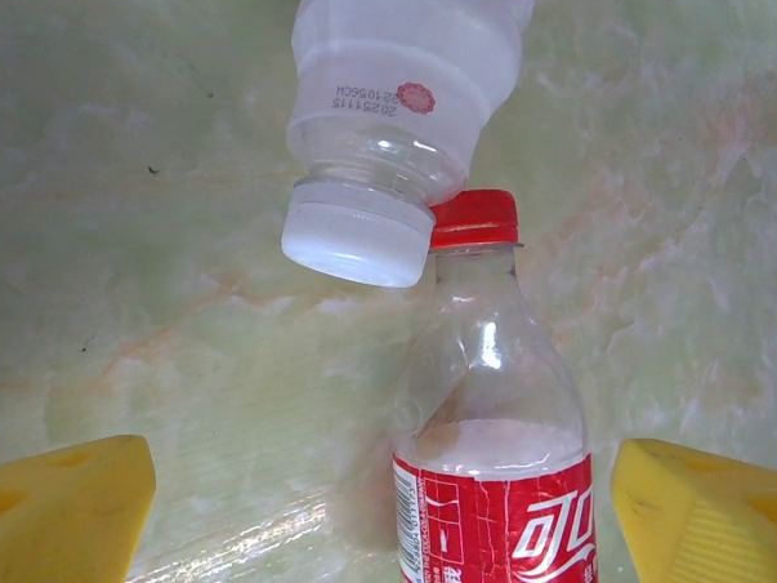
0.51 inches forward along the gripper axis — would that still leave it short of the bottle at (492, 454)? yes
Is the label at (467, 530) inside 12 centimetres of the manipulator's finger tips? yes
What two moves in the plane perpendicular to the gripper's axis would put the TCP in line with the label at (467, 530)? Move 0.9 inches to the right and 2.2 inches down.
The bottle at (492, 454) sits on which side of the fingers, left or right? My answer: right.
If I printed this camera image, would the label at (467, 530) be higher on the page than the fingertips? No.
